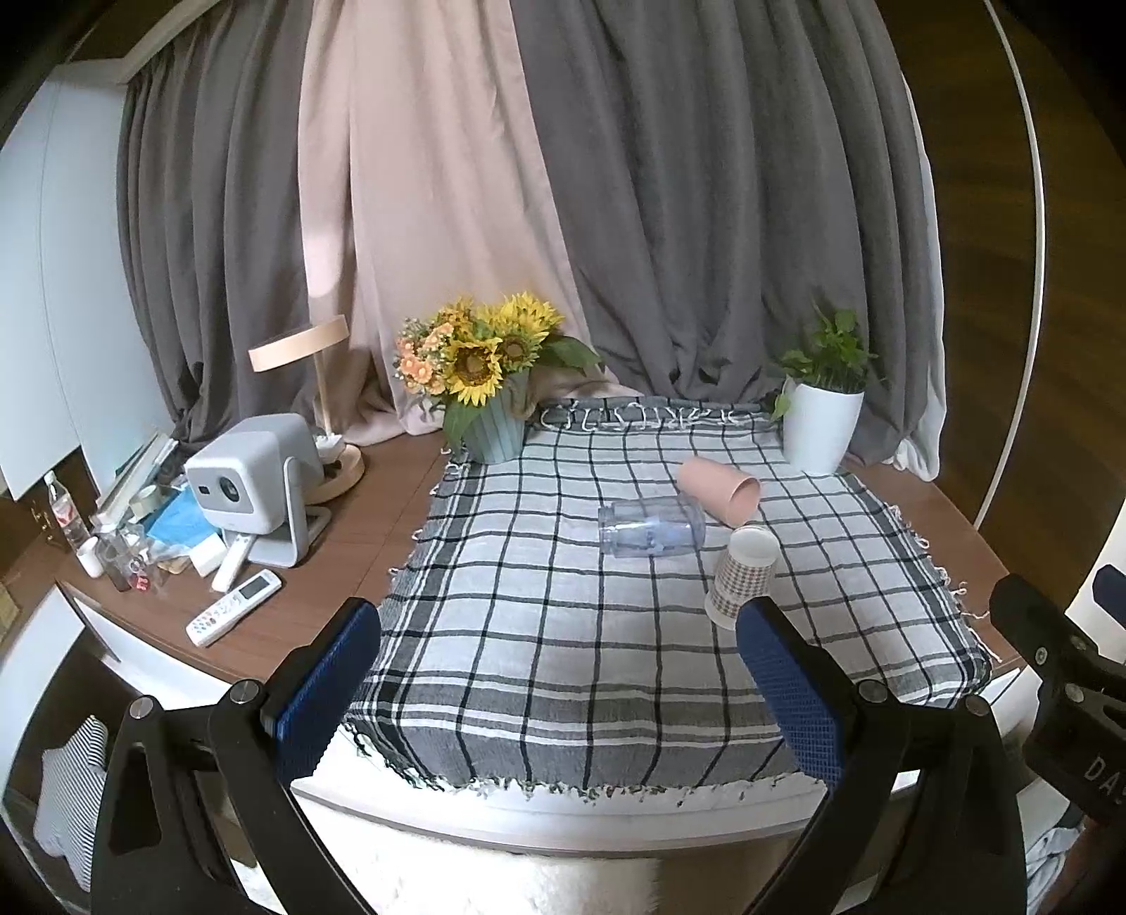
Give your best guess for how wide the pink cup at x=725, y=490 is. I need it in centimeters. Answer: The pink cup at x=725, y=490: about 6.6 cm.
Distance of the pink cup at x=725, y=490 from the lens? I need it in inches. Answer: 20.3 in or so.
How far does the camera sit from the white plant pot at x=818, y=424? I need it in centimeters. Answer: 58.3 cm from the camera.
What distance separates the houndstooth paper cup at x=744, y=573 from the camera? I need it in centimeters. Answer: 37.0 cm or so.
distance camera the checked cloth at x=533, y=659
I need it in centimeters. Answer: The depth is 39.2 cm.
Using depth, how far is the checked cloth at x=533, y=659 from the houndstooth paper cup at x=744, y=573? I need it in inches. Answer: About 8.5 in.
